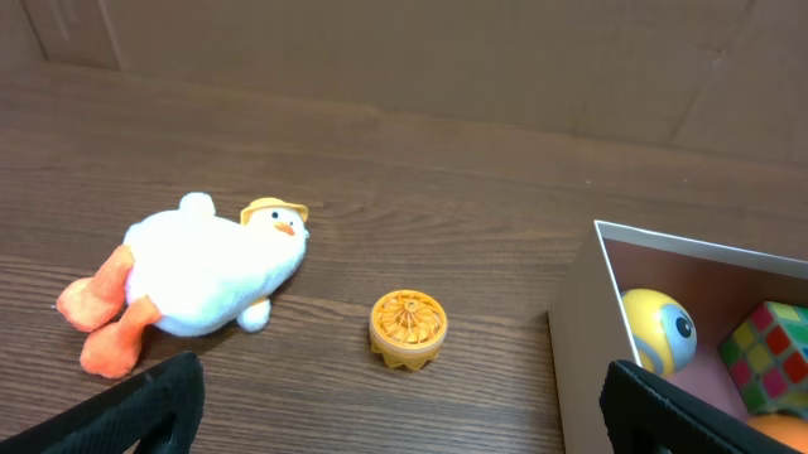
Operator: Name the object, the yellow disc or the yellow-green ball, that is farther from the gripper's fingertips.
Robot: The yellow-green ball.
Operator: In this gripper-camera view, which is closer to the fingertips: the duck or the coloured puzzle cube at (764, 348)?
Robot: The duck.
